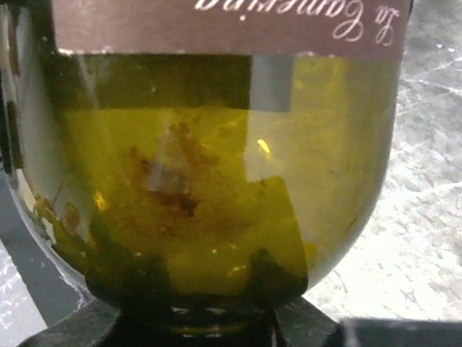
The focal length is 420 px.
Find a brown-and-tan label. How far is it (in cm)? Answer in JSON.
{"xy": [270, 17], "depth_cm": 6.4}
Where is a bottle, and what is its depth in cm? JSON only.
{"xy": [196, 96], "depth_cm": 6.5}
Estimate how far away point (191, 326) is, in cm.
8.6
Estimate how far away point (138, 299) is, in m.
0.081
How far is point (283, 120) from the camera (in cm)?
7.0
